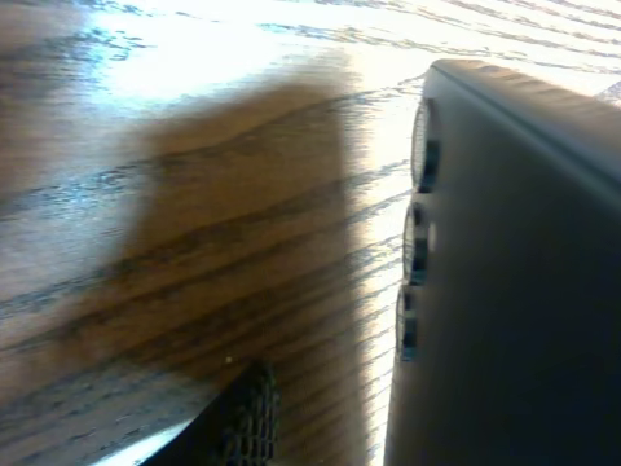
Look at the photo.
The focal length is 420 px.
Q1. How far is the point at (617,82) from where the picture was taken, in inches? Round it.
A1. about 6 in

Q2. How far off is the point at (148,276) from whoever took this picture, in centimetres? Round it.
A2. about 8 cm

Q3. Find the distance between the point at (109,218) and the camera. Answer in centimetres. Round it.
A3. about 7 cm

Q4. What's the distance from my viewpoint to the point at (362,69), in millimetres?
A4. about 92 mm

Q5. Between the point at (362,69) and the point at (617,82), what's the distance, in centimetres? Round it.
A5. about 13 cm

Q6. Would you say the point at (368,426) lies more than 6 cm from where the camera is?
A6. yes

